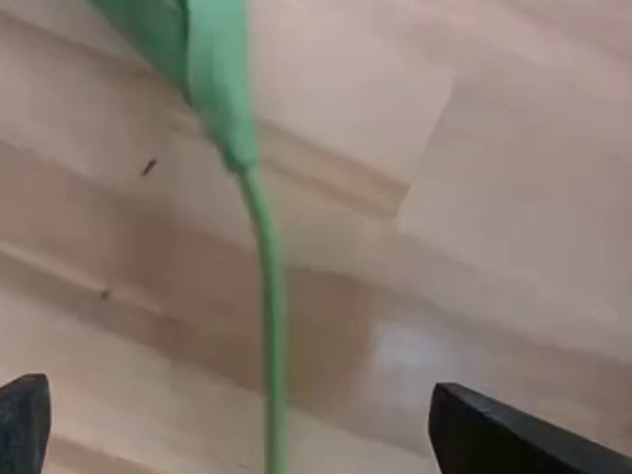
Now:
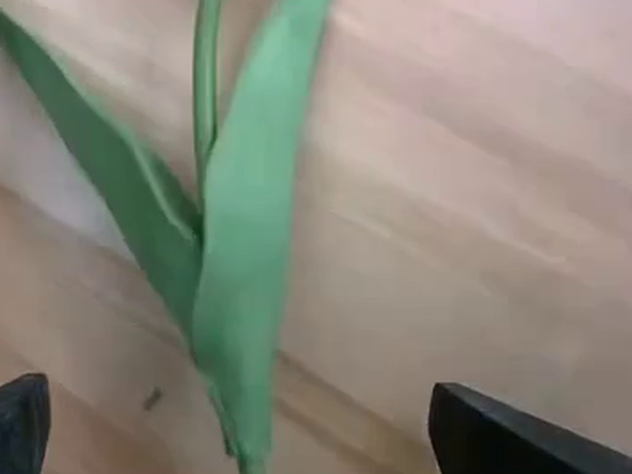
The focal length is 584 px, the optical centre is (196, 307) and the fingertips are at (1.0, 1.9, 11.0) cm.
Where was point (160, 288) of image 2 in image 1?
[157, 63]
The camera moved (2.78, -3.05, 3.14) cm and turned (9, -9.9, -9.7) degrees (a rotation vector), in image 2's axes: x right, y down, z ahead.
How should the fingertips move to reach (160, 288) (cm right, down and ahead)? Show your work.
Same point in image 1: (157, 63)
Lens distortion: small
Without the rotation = (157, 63) rotated by (-9, 9.9, 9.7) degrees = (290, 168)
Shift in x = 290 - 160 = 130 px
Pixels from centre = 290 - 196 = 94 px
Depth = (focal length * move right - pixels from centre * move ahead) / shift = (584 * 2.78 - 94 * 3.14) / 130 = (1623.52 - 295.16) / 130 = 1328.36 / 130 = 10.2 cm
Right of the camera = (x - centre x) * depth / focal length = (160 - 196) * 10.2 / 584 = -0.6 cm
Down from the camera = (y - centre y) * depth / focal length = (288 - 307) * 10.2 / 584 = -0.3 cm
From the fingertips = (right, down, depth) - fingertips = (-0.6, -0.3, 10.2) - (1.0, 1.9, 11.0) = (-1.6, -2.2, -0.8) cm
Between the fingers? no
